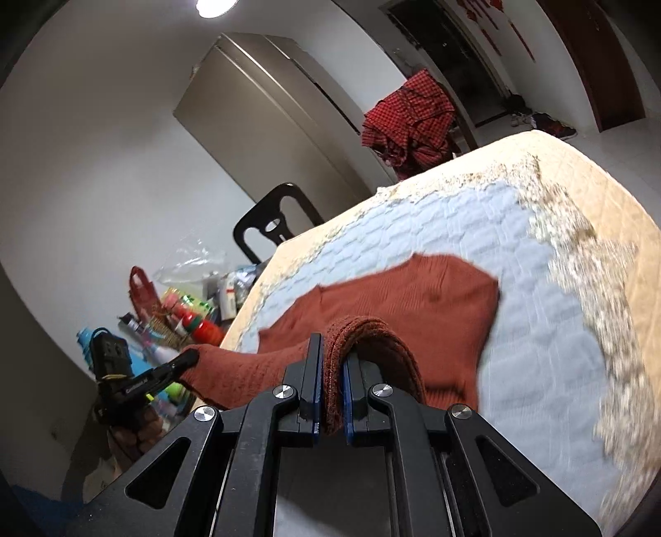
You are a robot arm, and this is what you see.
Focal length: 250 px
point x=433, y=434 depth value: 0.06 metres
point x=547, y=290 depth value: 0.16 metres
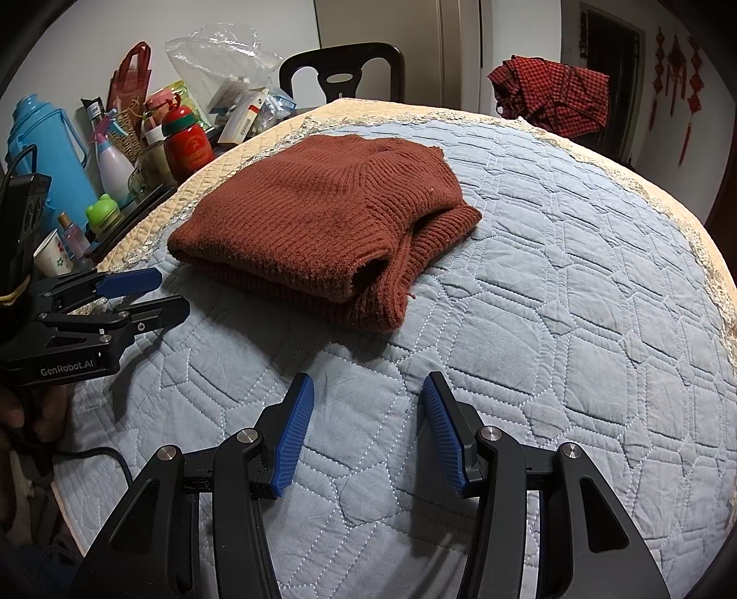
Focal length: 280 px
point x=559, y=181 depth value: 0.23 metres
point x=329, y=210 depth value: 0.13 metres
